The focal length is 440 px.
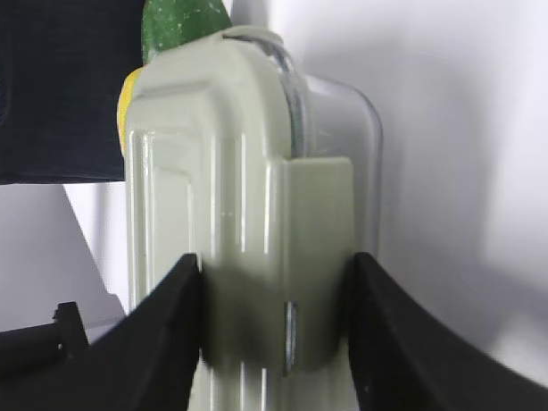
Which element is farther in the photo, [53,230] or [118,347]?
[53,230]

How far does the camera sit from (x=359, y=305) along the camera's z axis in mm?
102

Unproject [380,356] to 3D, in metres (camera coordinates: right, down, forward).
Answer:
(0.021, 0.029, 0.087)

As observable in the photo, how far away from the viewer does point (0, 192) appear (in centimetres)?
80.8

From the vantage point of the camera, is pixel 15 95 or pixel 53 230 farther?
pixel 53 230

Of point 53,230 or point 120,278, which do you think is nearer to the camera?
point 120,278

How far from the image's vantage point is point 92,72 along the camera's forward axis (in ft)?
0.992

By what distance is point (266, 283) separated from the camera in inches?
3.71

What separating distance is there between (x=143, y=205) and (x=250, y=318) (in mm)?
64

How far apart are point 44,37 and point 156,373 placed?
27.5 centimetres

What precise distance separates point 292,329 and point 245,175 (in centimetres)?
3.5

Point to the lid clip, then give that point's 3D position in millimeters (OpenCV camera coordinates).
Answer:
[317, 260], at (10, 12, 98)

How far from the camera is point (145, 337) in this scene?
0.263ft

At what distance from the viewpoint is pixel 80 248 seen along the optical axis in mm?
921

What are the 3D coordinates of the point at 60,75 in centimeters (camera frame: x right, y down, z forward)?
(-14.2, -8.6, 29.2)

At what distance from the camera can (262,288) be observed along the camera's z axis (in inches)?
3.74

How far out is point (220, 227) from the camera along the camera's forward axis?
0.100 m

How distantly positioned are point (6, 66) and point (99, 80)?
2.24 inches
